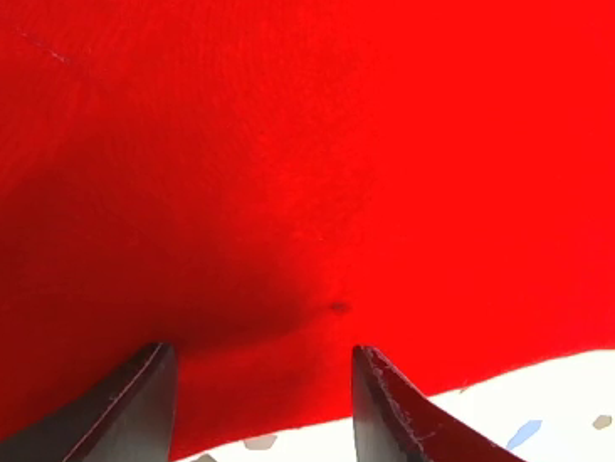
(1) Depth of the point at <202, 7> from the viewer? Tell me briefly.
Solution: It's roughly 11.8 centimetres from the lens.
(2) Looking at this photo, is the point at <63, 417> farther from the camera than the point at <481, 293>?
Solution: No
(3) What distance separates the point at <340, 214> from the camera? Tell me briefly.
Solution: It's roughly 15.2 centimetres from the lens.
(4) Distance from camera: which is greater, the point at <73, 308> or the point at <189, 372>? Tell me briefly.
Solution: The point at <189, 372> is more distant.
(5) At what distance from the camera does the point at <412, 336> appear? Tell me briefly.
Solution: The point at <412, 336> sits about 18.3 centimetres away.
